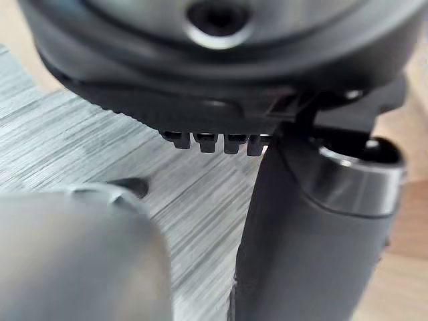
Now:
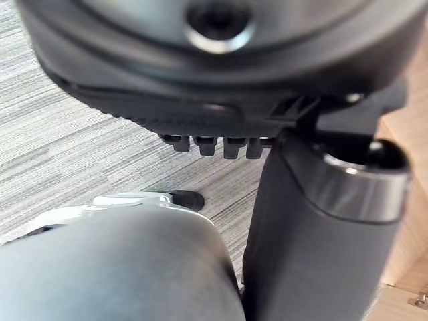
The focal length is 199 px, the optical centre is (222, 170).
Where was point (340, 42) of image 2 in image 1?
moved
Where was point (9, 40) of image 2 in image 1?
out of view
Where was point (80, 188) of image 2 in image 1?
out of view
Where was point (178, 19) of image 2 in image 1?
moved
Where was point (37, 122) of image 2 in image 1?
out of view
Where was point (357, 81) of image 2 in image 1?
on the gripper
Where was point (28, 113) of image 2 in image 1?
out of view
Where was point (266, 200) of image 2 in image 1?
on the gripper
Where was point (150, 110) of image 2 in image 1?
on the gripper
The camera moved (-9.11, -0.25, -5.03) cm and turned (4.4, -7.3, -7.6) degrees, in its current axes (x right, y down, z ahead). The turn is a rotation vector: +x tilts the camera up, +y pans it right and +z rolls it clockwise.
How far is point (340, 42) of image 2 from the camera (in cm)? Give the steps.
In image 1: it moved, so can't triangulate
Depth by eye ≈ 3.6 cm
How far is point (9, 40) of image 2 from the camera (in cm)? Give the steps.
In image 1: out of view, so can't triangulate
Depth by eye ≈ 55.7 cm
